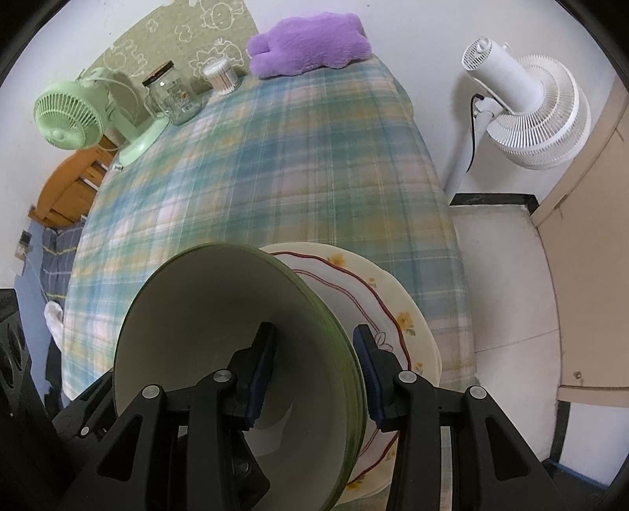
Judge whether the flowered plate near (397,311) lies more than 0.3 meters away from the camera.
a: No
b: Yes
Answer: a
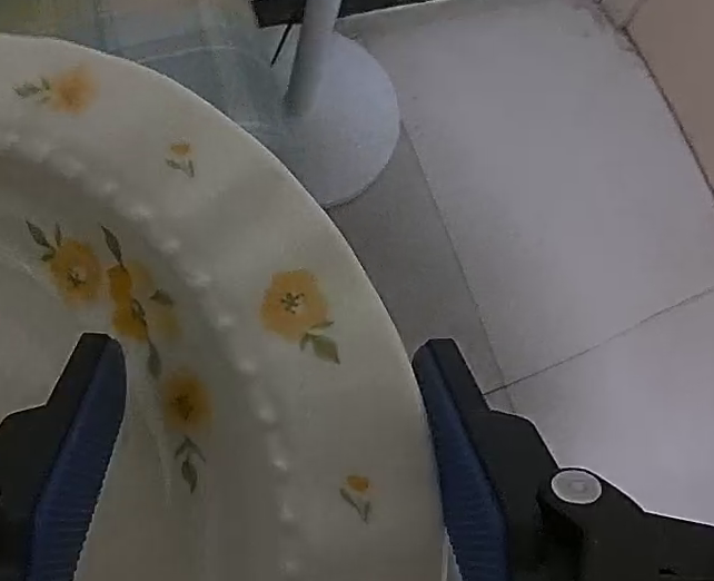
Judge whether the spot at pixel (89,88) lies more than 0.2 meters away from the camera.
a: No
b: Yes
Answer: a
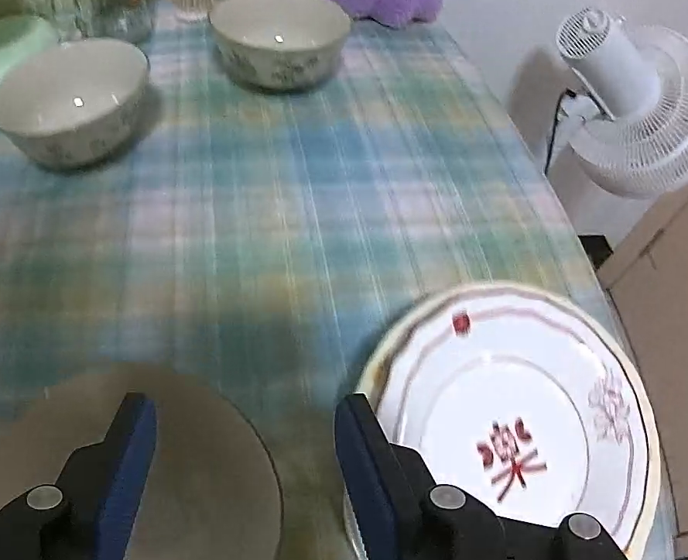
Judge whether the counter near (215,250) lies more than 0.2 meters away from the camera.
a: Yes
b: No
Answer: a
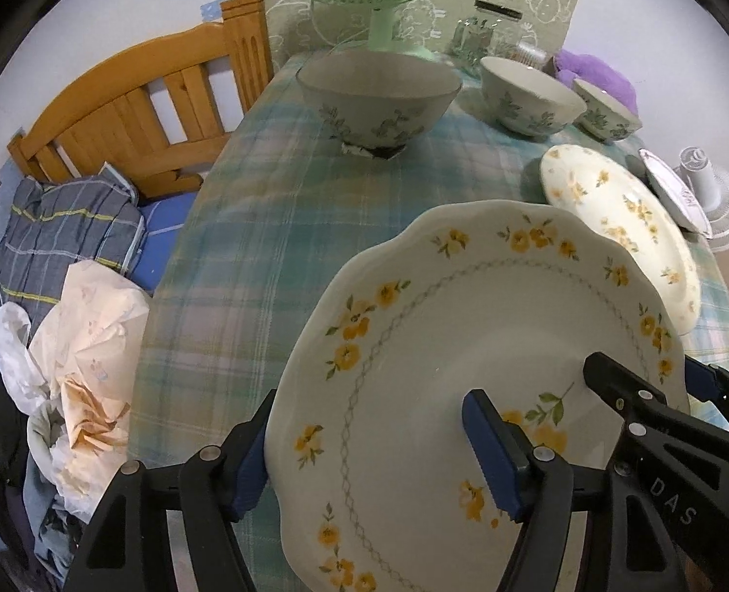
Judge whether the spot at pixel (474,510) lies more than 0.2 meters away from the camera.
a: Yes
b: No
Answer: b
